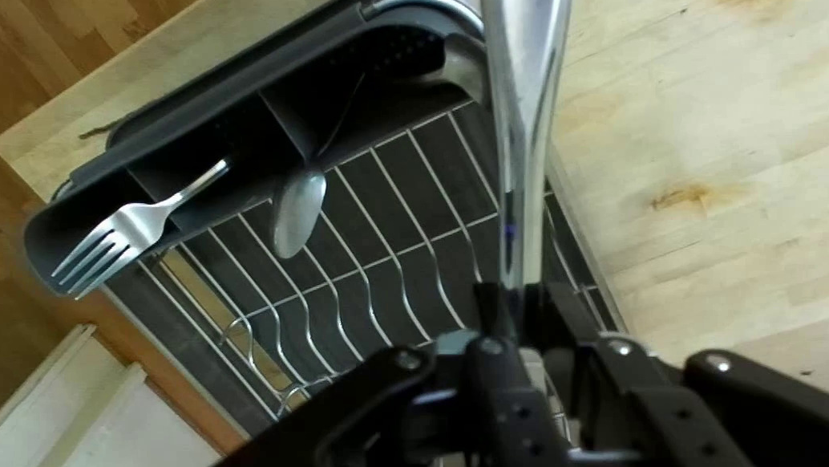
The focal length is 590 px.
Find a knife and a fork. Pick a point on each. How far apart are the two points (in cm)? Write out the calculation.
Knife: at (527, 57), depth ≈ 14.8 cm
Fork: at (127, 230), depth ≈ 33.6 cm
Gap in the image plane ≈ 19.5 cm
Depth gap = 33.6 - 14.8 = 18.8 cm
Distance = sqrt(gap in the image plane^2 + depth gap^2) = sqrt(19.5^2 + 18.8^2) = 27.1 cm
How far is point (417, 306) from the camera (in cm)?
48.7
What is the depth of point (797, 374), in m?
0.542
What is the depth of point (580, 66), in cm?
41.7
